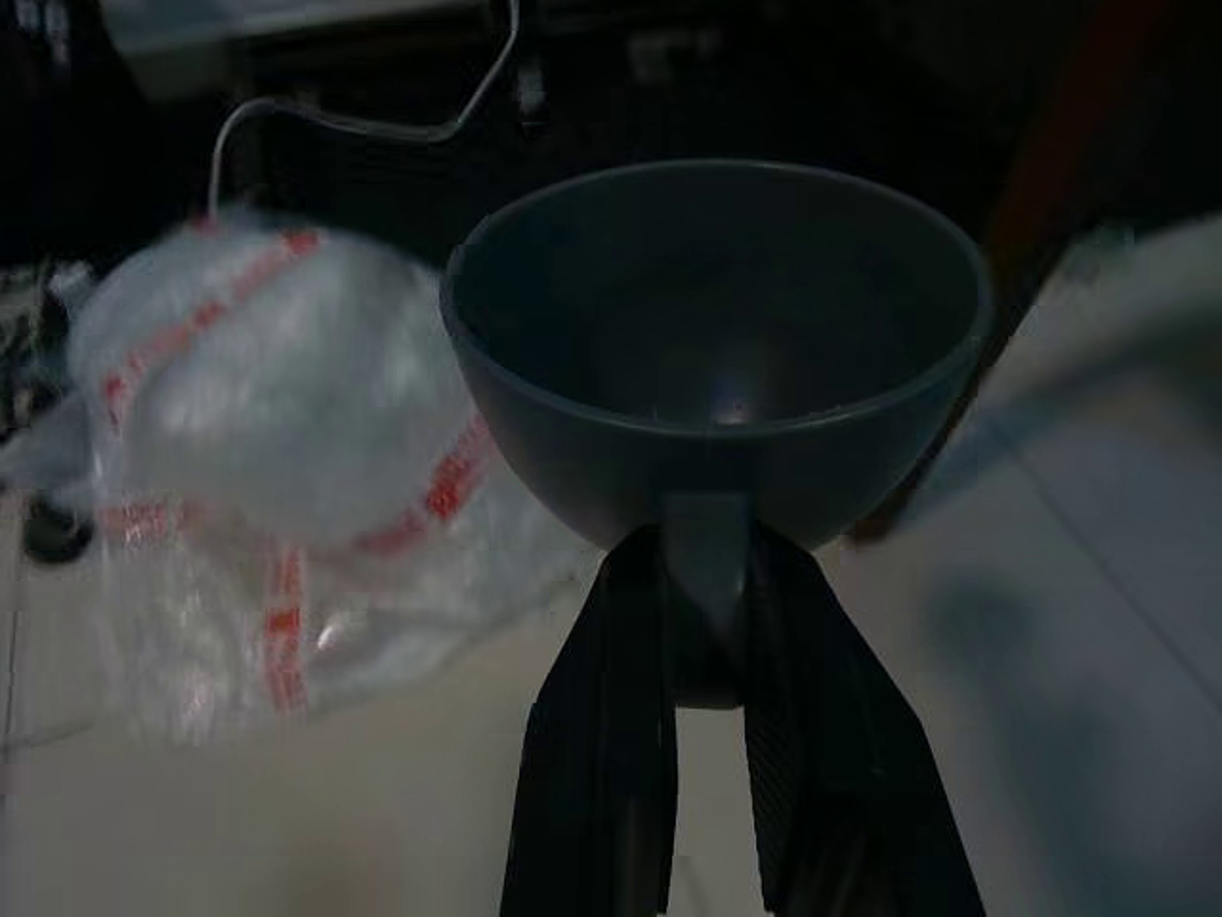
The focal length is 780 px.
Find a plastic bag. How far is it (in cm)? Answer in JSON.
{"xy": [316, 520], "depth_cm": 65.9}
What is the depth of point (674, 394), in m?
0.180
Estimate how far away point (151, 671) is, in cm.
74.4
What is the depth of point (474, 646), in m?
0.765
